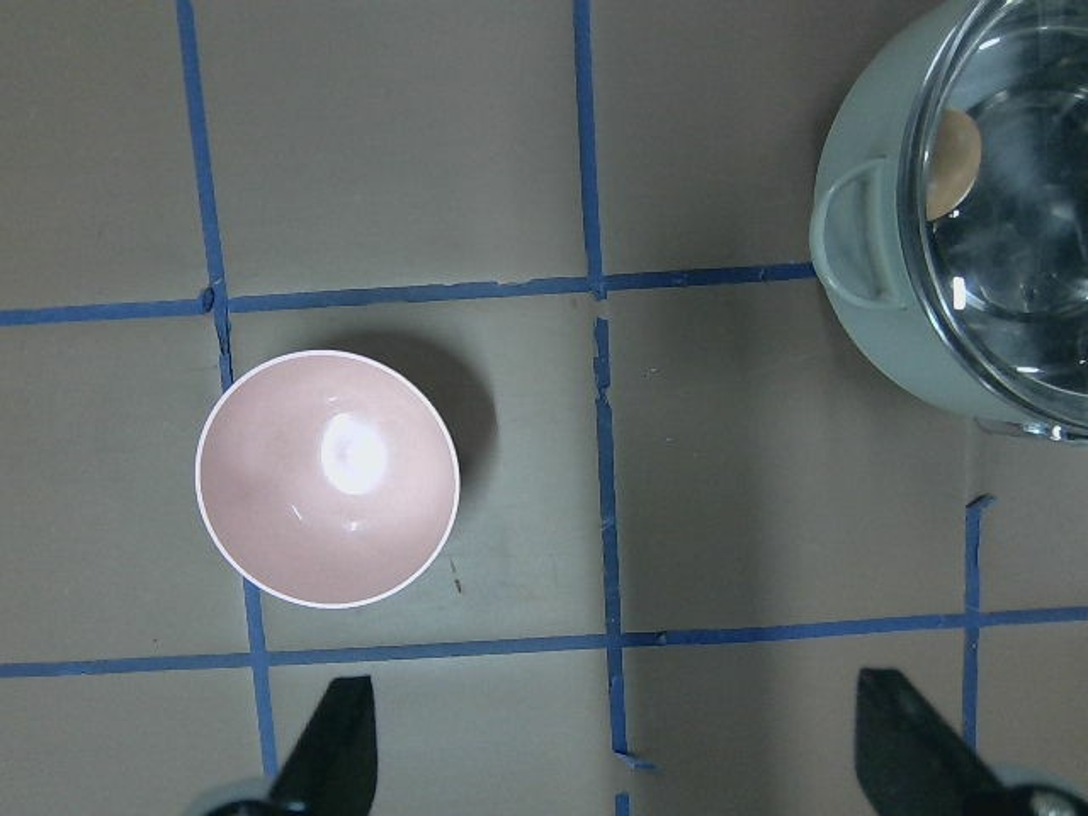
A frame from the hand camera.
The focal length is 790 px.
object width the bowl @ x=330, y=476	0.149 m
